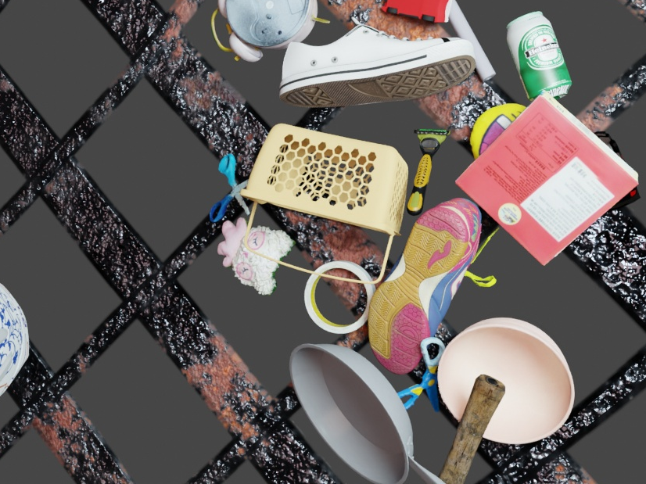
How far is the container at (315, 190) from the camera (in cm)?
88.4
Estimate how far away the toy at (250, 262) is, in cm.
96.6
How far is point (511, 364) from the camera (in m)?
0.801
